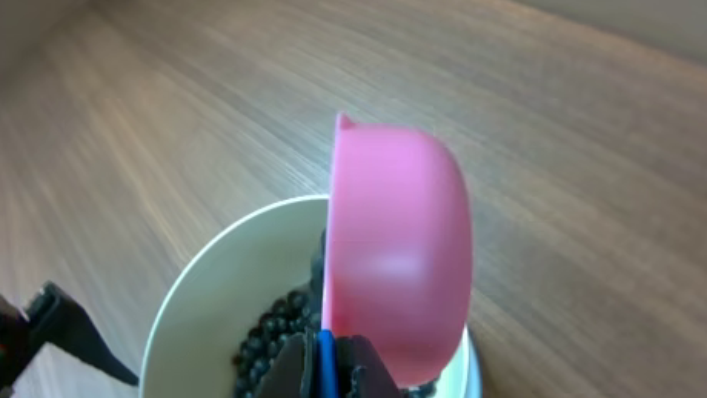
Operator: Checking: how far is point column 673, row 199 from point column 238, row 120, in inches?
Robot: Approximately 14.6 in
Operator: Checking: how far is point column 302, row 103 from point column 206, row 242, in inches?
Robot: Approximately 6.2 in
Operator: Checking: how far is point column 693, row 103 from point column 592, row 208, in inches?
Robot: Approximately 4.1 in
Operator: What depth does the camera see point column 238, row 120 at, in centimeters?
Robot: Approximately 49.5 cm
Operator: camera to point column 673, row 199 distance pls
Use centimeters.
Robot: Approximately 31.8 cm
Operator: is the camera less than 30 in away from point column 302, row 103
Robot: Yep
